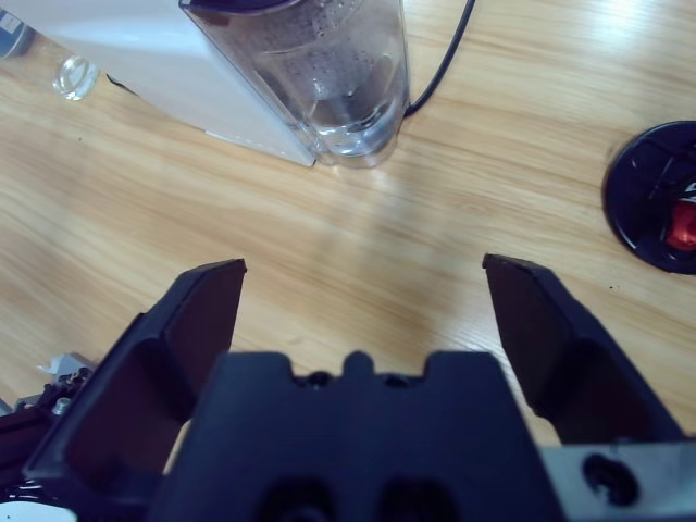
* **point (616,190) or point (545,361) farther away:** Point (616,190).
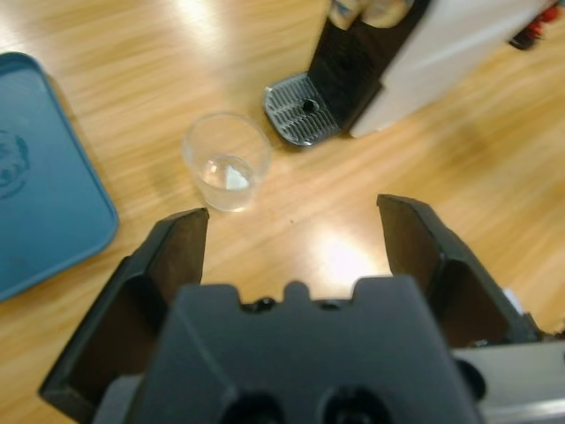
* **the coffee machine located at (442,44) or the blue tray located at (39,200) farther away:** The blue tray.
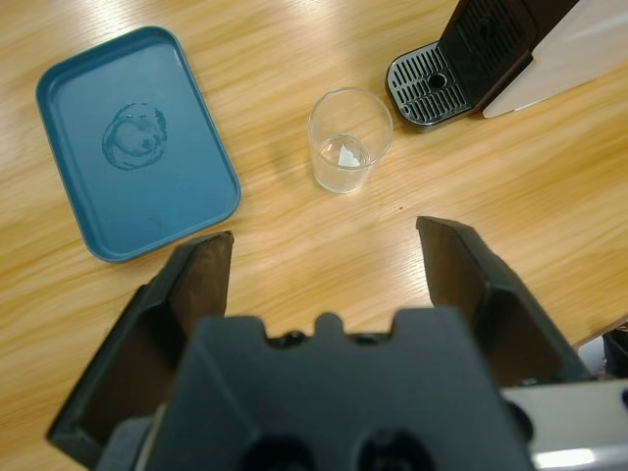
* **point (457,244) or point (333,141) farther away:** Point (333,141).
